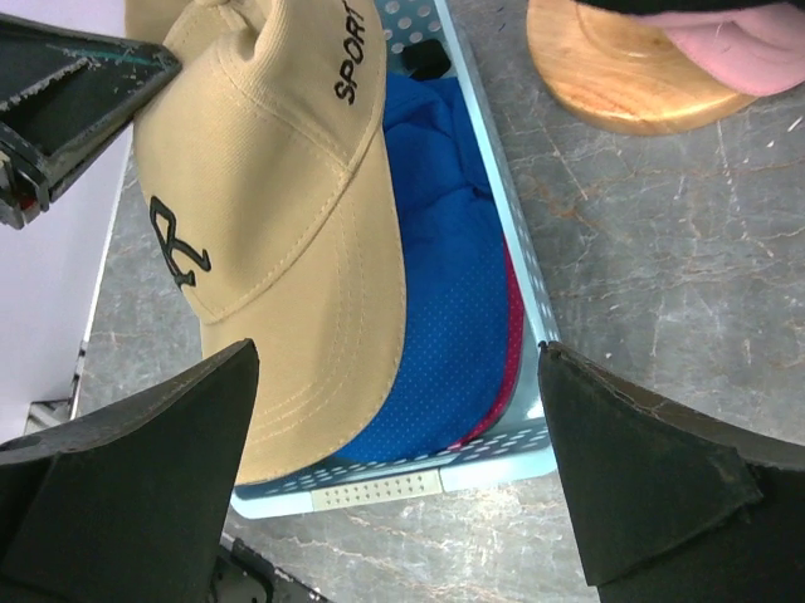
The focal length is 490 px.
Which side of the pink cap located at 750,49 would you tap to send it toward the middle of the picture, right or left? Right
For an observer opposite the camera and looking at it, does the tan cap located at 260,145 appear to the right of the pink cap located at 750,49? Yes
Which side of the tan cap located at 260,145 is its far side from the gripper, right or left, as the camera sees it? Left
